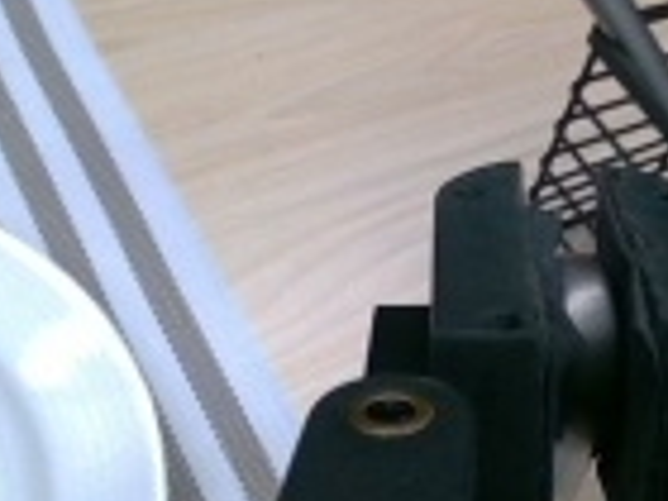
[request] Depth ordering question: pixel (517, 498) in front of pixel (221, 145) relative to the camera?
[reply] Yes.
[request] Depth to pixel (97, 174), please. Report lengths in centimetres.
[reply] 38.5 centimeters.
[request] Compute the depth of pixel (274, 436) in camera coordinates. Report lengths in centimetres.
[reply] 33.5 centimeters or so.
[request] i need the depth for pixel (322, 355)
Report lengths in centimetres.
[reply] 35.3 centimeters.
